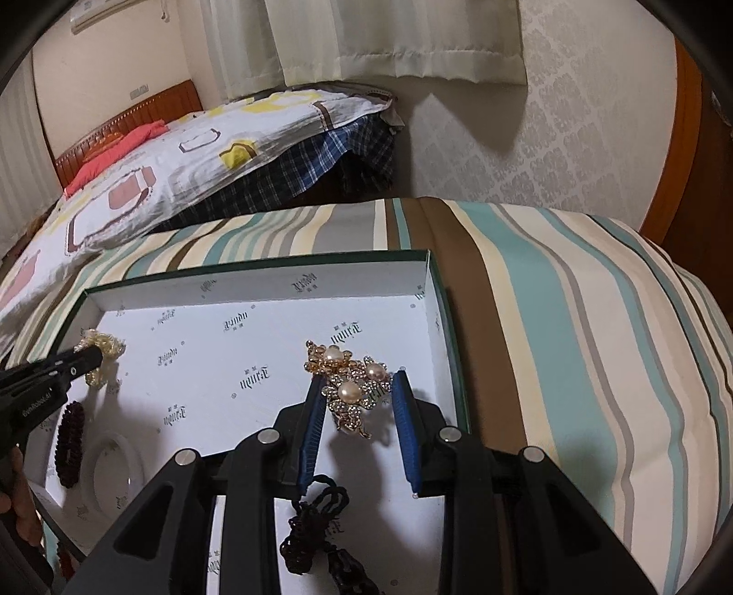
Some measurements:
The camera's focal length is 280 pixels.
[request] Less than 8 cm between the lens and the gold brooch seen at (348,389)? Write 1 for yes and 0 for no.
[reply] 0
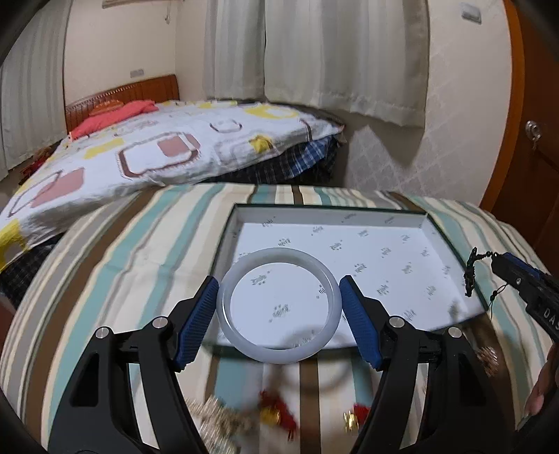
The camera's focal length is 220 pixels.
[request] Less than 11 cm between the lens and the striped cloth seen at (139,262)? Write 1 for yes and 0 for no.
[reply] 0
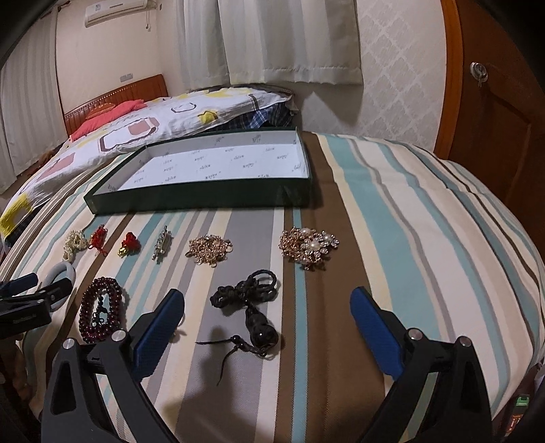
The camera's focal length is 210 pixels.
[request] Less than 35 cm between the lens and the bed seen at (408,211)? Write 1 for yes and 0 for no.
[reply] 1
